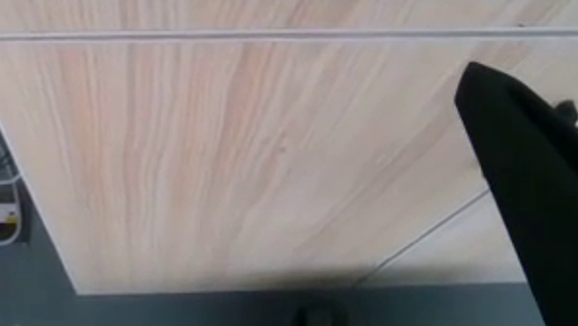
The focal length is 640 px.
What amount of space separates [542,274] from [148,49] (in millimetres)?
288

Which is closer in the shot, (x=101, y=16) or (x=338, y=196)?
(x=101, y=16)

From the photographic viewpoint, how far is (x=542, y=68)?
1.490ft

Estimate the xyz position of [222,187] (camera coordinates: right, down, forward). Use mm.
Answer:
(-62, 21, 591)

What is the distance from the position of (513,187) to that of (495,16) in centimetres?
28.8

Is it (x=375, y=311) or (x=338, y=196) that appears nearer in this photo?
(x=338, y=196)

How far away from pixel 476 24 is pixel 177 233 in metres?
0.421

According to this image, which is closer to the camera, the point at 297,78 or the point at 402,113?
the point at 297,78

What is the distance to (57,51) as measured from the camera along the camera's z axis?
352mm

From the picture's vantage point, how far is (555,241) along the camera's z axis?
11.1cm

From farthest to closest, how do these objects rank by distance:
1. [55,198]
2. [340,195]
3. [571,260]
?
[340,195]
[55,198]
[571,260]

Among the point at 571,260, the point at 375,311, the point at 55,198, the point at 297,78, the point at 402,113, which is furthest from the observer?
the point at 375,311

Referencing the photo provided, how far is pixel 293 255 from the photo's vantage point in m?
0.852

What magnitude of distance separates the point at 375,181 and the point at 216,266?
0.327 meters

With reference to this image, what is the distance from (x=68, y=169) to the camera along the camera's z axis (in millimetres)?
509

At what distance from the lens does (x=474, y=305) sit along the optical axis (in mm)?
1130

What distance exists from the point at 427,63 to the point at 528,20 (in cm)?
6.1

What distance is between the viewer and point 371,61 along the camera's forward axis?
415 mm

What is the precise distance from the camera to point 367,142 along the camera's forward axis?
0.533 metres

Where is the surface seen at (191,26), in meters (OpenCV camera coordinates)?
(-0.054, -0.076, 0.349)

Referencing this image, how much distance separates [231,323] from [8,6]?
80.3cm

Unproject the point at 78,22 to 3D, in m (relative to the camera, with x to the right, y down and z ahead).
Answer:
(-0.113, -0.076, 0.331)

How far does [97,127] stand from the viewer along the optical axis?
0.446 m
